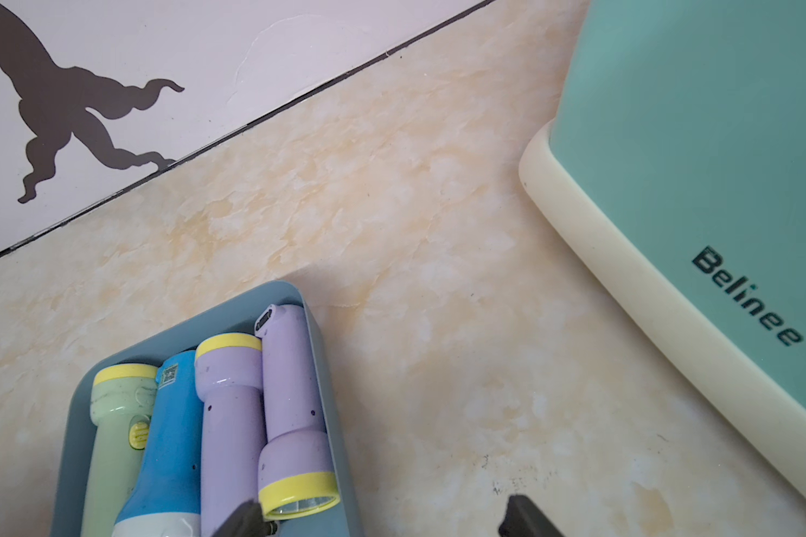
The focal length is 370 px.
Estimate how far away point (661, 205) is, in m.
0.162
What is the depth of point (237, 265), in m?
0.337
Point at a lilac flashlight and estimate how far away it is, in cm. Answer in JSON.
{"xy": [297, 473], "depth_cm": 19.0}
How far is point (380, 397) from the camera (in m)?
0.242
